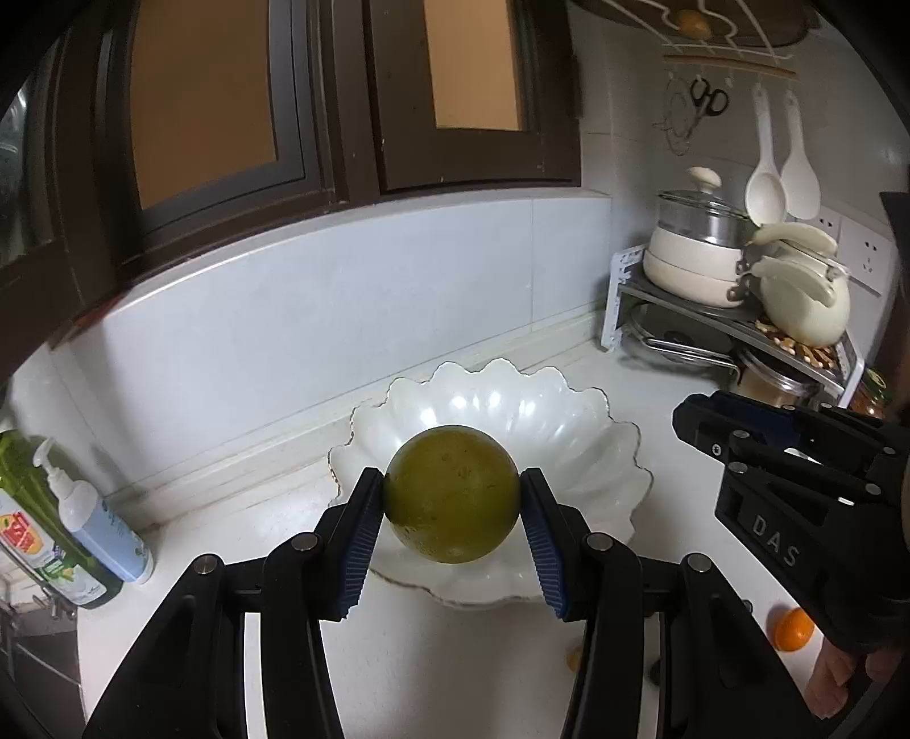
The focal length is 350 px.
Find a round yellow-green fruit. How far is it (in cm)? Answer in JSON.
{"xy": [450, 491], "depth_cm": 9.5}
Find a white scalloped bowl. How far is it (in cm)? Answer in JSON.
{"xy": [551, 427], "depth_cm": 37.1}
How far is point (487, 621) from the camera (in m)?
0.230
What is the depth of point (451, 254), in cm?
37.6
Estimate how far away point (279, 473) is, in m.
0.368
